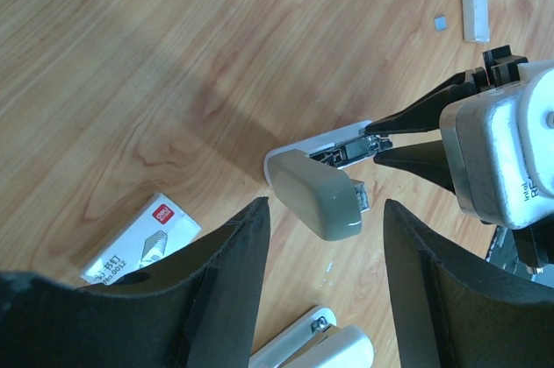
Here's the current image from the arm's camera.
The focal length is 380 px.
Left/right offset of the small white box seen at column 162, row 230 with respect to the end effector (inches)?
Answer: 3.4 inches to the left, approximately.
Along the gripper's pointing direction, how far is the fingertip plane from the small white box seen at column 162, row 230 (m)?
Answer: About 0.017 meters.
